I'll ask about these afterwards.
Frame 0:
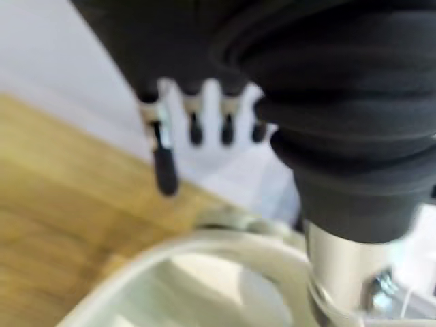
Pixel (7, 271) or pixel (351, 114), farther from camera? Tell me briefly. Pixel (7, 271) is more distant.
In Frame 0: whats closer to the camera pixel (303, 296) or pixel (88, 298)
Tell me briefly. That would be pixel (88, 298).
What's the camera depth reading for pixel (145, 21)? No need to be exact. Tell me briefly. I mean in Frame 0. 7 centimetres or so.
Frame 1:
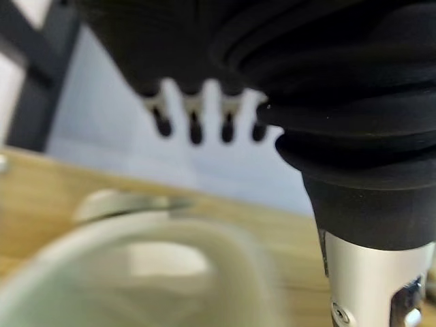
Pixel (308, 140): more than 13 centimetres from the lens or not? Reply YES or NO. NO
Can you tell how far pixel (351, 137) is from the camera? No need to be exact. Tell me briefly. Close to 7 centimetres.
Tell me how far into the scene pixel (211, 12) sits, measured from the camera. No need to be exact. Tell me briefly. The camera is 6 centimetres from pixel (211, 12).
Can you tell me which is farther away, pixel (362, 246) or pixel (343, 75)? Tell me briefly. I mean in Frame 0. Pixel (362, 246) lies farther out.
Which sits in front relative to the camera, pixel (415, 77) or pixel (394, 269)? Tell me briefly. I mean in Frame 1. pixel (415, 77)
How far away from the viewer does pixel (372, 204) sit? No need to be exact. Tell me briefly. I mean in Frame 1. It's about 8 centimetres away.
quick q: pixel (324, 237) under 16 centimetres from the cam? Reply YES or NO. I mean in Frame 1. YES
